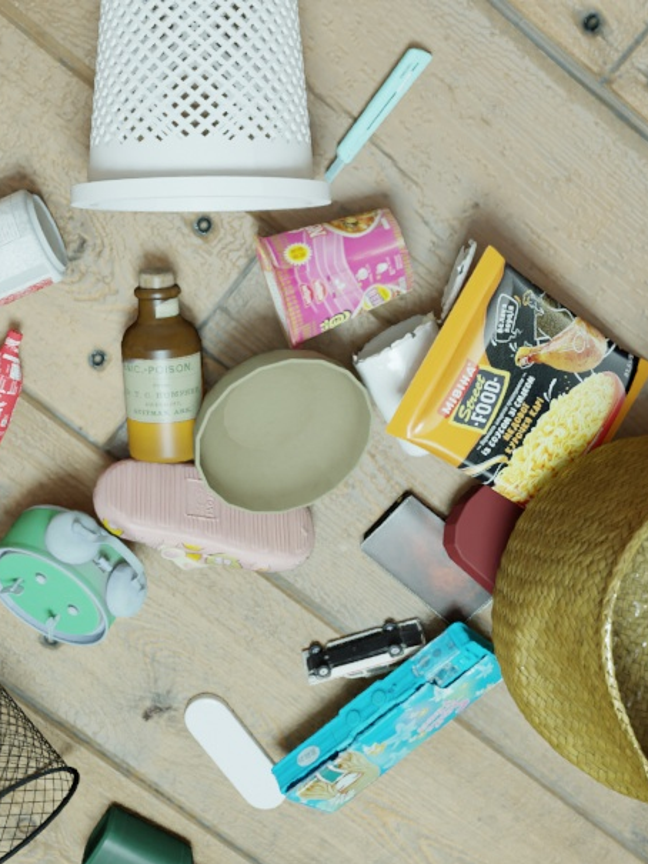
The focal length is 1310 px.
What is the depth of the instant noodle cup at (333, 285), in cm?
105.4
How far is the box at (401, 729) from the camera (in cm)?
119.3
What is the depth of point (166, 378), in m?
1.061
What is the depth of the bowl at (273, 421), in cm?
108.3
